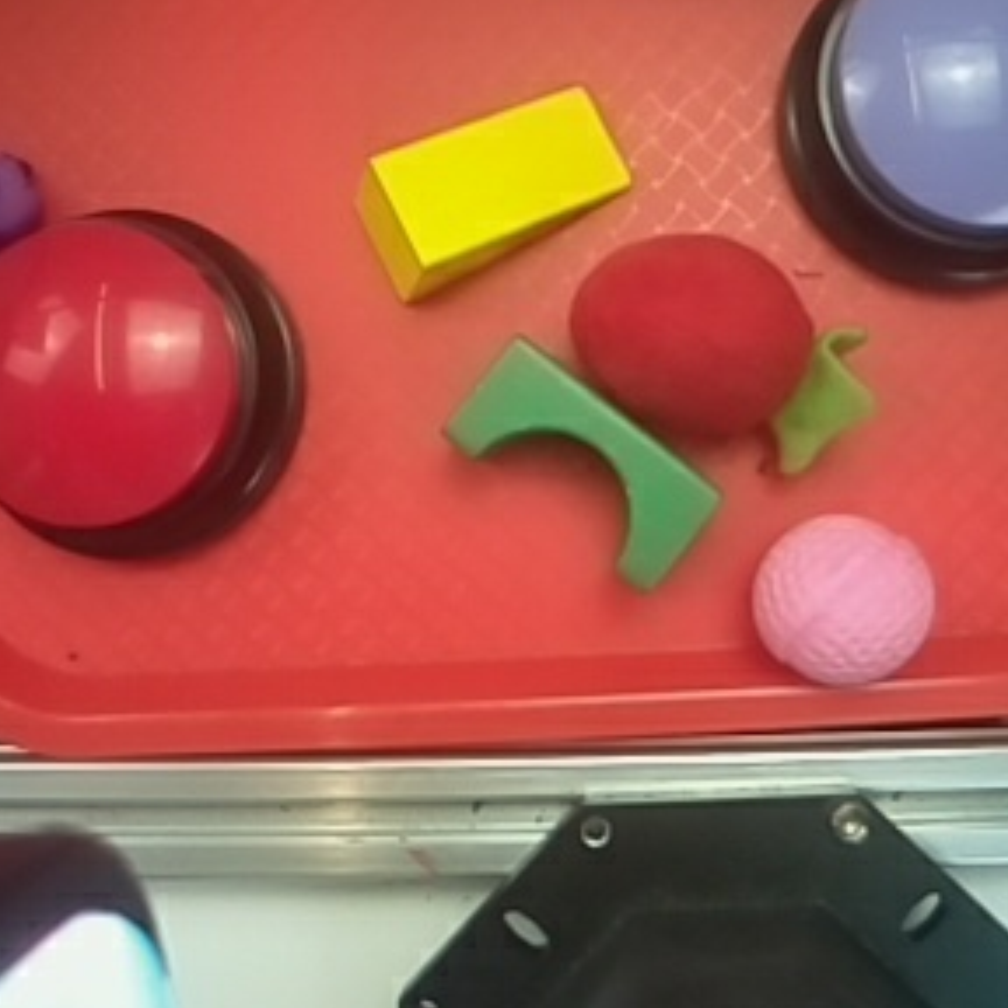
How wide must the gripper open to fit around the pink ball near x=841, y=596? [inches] approx. 1.6 inches
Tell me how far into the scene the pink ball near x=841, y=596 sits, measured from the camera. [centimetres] approx. 26.1 centimetres
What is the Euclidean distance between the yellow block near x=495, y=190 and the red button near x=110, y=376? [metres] approx. 0.099 metres
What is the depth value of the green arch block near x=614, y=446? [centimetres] approx. 26.4 centimetres
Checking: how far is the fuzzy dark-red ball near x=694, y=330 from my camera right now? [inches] approx. 10.0 inches
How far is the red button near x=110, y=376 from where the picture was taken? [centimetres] approx. 25.5 centimetres
